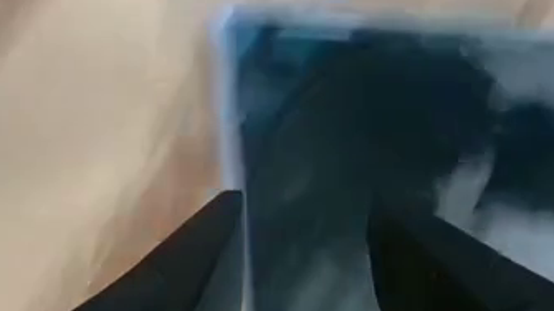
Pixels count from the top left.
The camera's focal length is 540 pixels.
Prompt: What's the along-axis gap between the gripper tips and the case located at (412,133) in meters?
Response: 0.04 m

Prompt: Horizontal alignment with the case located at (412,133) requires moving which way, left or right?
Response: Right

